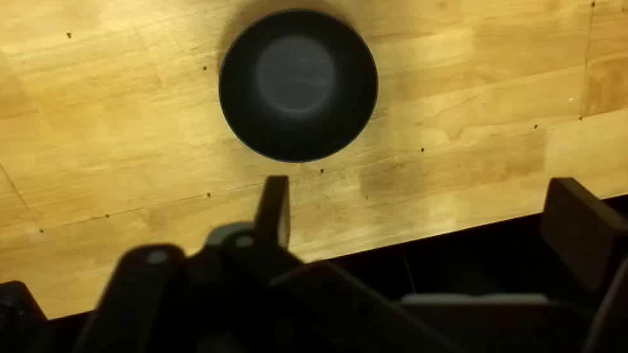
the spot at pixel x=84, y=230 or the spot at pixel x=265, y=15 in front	spot at pixel x=265, y=15
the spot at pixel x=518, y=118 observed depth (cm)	59.0
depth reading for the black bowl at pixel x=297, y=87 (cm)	53.8
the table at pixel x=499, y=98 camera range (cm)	57.7
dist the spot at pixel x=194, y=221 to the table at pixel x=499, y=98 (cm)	41.8
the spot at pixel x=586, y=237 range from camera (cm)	13.3
